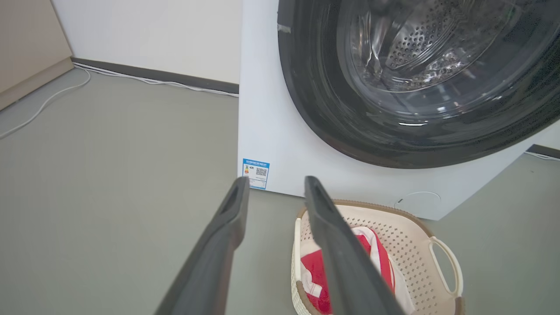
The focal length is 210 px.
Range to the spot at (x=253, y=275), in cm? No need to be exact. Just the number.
50
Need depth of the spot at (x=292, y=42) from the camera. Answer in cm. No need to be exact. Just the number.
34
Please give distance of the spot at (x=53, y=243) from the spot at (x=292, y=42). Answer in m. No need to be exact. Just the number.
0.66
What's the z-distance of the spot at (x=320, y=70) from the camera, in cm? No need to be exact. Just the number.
37
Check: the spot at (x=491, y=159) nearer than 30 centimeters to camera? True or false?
false
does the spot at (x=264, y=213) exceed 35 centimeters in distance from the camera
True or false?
true
